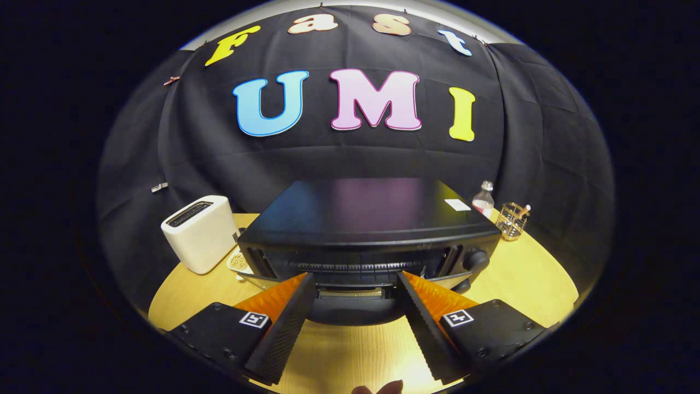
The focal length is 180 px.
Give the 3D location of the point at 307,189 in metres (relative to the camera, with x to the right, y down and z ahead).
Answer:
(-0.091, -0.032, 0.333)

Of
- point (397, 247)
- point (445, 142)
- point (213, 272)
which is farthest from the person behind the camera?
point (445, 142)

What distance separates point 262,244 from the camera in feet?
0.589

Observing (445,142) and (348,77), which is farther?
(445,142)

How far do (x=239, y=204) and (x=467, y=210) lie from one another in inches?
33.91

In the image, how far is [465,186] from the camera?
772 millimetres

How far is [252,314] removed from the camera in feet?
0.209

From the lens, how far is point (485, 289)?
0.845 ft

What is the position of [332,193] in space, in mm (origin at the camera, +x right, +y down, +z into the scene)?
(-40, -21, 312)

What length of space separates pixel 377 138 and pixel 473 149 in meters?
0.487

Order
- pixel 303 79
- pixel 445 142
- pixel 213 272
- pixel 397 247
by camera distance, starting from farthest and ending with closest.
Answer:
pixel 445 142, pixel 303 79, pixel 213 272, pixel 397 247

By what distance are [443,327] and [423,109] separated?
0.787m

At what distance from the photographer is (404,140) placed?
2.162 feet

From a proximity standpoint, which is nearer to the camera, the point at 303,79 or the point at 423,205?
the point at 423,205

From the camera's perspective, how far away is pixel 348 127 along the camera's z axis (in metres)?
0.624

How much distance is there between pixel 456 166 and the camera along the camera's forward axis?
0.723 metres

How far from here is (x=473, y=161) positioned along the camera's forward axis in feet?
2.353

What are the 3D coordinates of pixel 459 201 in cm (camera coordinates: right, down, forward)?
(17.8, -0.6, 27.1)

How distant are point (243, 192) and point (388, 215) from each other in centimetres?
71.9

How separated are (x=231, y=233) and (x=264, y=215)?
268 millimetres

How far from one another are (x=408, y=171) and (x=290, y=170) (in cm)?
48.2

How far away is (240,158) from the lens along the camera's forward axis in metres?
0.627

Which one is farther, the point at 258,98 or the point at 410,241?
the point at 258,98
